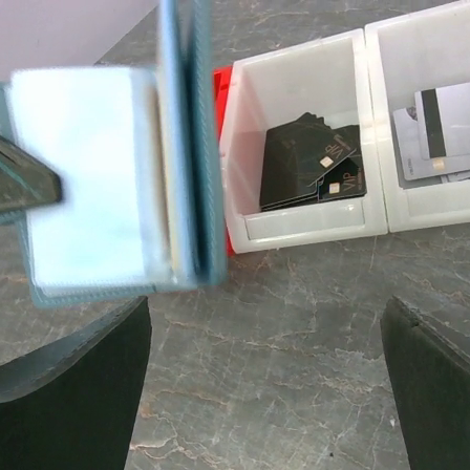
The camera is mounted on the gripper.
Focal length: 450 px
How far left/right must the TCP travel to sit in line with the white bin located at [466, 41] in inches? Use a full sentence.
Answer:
Measured left/right from the fingertips, the white bin located at [466, 41] sits 6.5in right.
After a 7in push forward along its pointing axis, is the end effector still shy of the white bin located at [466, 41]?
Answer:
yes
